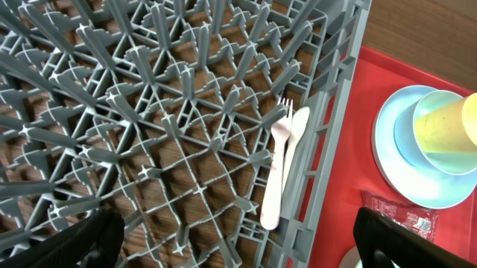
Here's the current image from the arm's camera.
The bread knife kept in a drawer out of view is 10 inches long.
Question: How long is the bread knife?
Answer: The bread knife is 10 inches long.

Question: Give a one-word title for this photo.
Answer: Tableware

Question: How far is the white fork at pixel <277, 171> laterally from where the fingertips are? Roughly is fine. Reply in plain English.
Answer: Should be 2 in to the right.

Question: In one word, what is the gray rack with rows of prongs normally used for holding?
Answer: Dishes

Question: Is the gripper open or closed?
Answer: The gripper looks open, with its two dark fingers far apart.

